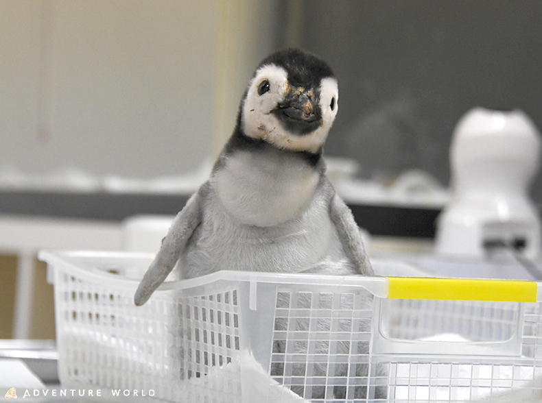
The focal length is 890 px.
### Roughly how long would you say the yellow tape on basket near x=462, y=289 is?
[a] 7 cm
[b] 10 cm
[b]

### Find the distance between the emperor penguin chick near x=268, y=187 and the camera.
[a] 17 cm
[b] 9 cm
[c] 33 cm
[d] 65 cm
[d]

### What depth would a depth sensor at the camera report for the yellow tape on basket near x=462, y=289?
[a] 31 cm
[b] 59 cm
[b]

